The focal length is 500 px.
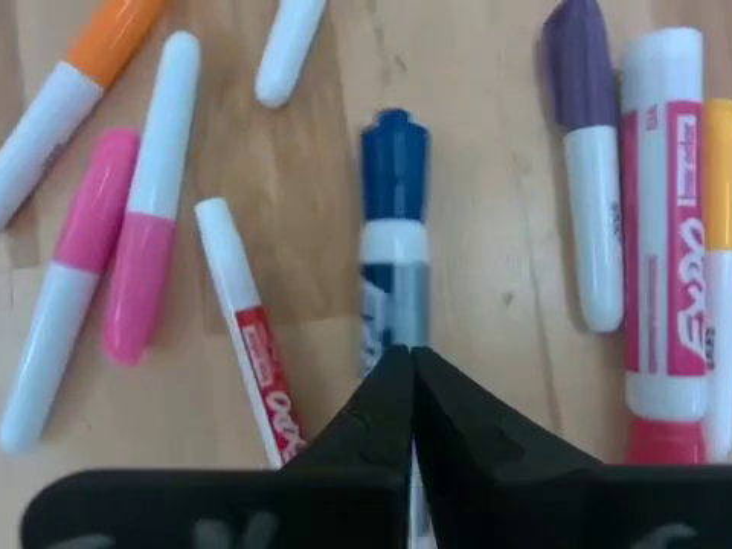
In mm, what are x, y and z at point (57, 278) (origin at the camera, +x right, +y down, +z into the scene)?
(-78, 1, 123)

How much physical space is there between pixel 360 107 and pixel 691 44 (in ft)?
0.27

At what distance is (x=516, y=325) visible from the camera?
0.13 meters

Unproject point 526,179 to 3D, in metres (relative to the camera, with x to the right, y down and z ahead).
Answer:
(0.043, -0.025, 0.132)

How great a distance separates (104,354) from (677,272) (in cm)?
14.4

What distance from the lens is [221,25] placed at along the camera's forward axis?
0.14 metres

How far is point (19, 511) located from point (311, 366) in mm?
87

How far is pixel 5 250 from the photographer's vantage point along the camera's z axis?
0.13 m

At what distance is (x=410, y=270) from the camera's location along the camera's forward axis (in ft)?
0.39

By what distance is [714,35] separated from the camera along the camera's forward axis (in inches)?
5.26

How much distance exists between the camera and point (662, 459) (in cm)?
11.3

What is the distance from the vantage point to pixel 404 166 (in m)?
0.12

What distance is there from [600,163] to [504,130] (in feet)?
0.09

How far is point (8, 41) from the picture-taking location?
5.46 inches

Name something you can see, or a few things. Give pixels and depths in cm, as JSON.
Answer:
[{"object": "blue-capped marker", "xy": [391, 243], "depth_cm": 11.9}]
